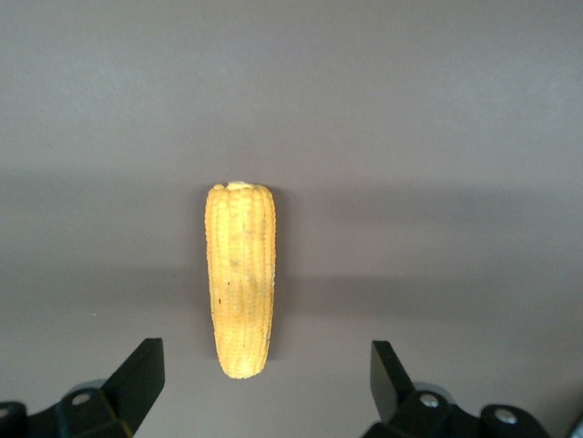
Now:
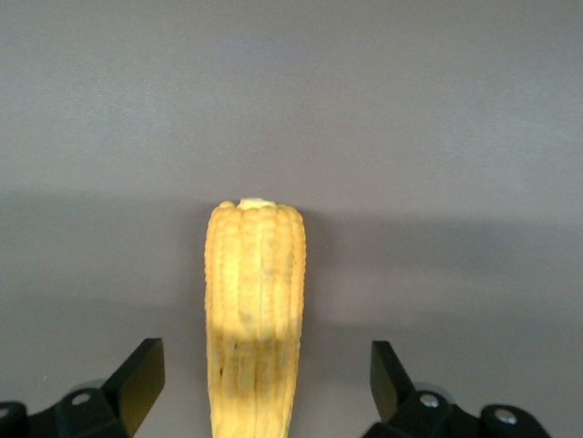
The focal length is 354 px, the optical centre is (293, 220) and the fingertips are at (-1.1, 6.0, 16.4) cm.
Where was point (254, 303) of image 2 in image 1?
[240, 253]
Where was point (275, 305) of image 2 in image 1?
[254, 253]
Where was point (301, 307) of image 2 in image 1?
[273, 256]
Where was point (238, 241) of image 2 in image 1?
[227, 212]
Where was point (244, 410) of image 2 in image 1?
[237, 326]
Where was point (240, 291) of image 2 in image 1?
[230, 246]
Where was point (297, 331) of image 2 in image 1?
[271, 272]
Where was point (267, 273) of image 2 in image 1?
[247, 233]
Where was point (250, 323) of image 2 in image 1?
[237, 267]
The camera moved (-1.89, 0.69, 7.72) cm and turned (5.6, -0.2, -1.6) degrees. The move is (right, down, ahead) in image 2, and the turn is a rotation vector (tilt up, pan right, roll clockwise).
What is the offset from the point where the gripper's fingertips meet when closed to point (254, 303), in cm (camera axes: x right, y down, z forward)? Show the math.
Same point in image 1: (240, 253)
Lens distortion: small
Corrected for the turn = (240, 253) rotated by (-5.6, 0.2, 1.6) degrees = (239, 287)
Parallax in y = 287 - 303 = -16 px
Pixels from centre = 287 - 220 = 67 px
Depth = (focal length * move down - pixels from centre * move ahead) / parallax = (354 * 0.69 - 67 * 7.72) / (-16) = (244.26 - 517.24) / (-16) = -272.98 / (-16) = 17.1 cm
Right of the camera = (x - centre x) * depth / focal length = (254 - 293) * 17.1 / 354 = -1.9 cm
Down from the camera = (y - centre y) * depth / focal length = (303 - 220) * 17.1 / 354 = 4.0 cm
From the fingertips = (right, down, depth) - fingertips = (-1.9, 4.0, 17.1) - (-1.1, 6.0, 16.4) = (-0.8, -2.0, 0.7) cm
Is that point where the fingertips would close? no
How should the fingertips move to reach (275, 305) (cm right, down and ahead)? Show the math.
Same point in image 1: (254, 253)
Lens distortion: small
Corrected for the turn = (254, 253) rotated by (-5.6, 0.2, 1.6) degrees = (253, 287)
Parallax in x = 253 - 275 = -22 px
Pixels from centre = 253 - 293 = -40 px
Depth = (focal length * move right - pixels from centre * move ahead) / parallax = (354 * (-1.89) - (-40) * 7.72) / (-22) = (-669.06 - (-308.8)) / (-22) = -360.26 / (-22) = 16.4 cm
Right of the camera = (x - centre x) * depth / focal length = (275 - 293) * 16.4 / 354 = -0.8 cm
Down from the camera = (y - centre y) * depth / focal length = (305 - 220) * 16.4 / 354 = 3.9 cm
From the fingertips = (right, down, depth) - fingertips = (-0.8, 3.9, 16.4) - (-1.1, 6.0, 16.4) = (0.3, -2.1, 0.0) cm
Is that point where the fingertips would close? no
